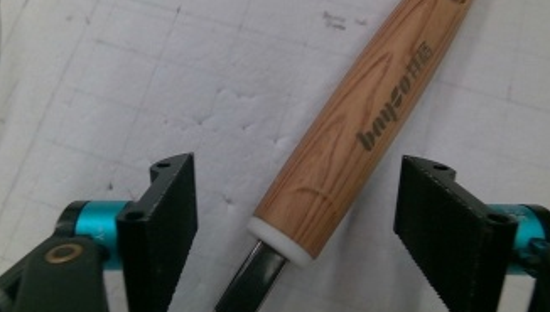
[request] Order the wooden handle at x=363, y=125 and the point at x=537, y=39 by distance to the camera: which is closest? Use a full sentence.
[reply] Checking the wooden handle at x=363, y=125 against the point at x=537, y=39, the one with less depth is the wooden handle at x=363, y=125.
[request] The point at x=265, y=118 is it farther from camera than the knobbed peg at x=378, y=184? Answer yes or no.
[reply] I'd need a view that shows the knobbed peg, and this one doesn't.
